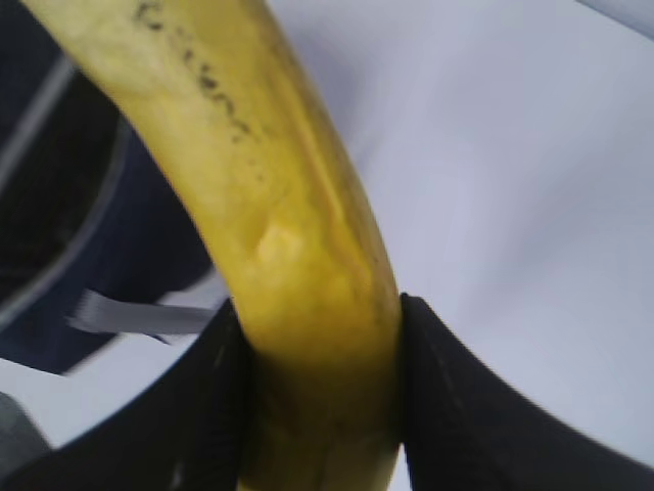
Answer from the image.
Input: How far does the camera sit from the banana seen at (276, 234)? Write null for anything that's not in the picture.
Output: about 9.0 cm
